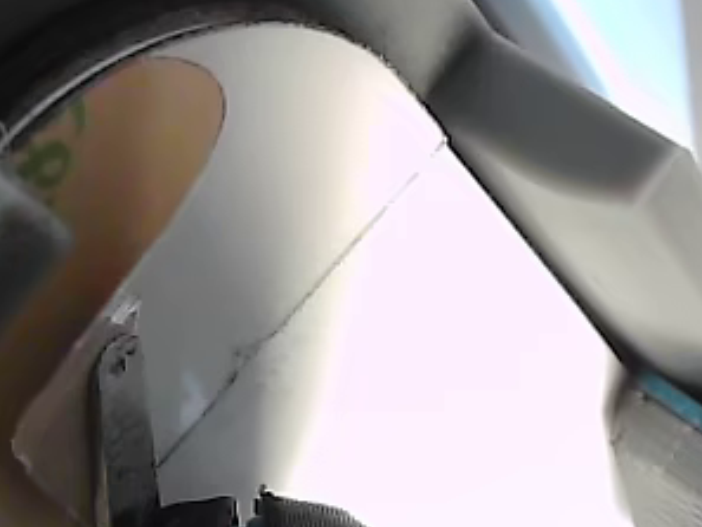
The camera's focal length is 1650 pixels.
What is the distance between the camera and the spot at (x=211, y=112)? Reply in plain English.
It's about 10.8 centimetres away.
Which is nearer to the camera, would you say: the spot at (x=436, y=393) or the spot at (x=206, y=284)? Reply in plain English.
The spot at (x=206, y=284), it seems.
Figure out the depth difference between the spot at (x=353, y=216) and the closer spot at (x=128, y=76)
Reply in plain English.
About 2.1 centimetres.
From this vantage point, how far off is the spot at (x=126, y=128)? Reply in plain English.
Somewhere near 10.4 centimetres.
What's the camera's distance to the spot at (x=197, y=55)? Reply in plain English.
Roughly 10.5 centimetres from the viewpoint.
